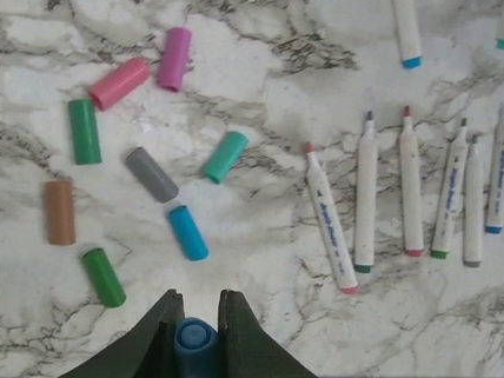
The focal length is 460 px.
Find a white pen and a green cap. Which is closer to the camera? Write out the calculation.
White pen: at (459, 147), depth ≈ 36.0 cm
Green cap: at (104, 278), depth ≈ 23.4 cm
Depths: 23.4 < 36.0
Closer to the camera: green cap
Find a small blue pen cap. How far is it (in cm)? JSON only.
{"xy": [194, 343], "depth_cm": 11.7}
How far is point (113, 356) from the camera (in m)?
0.090
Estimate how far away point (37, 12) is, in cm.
20.7
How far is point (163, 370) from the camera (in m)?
0.090
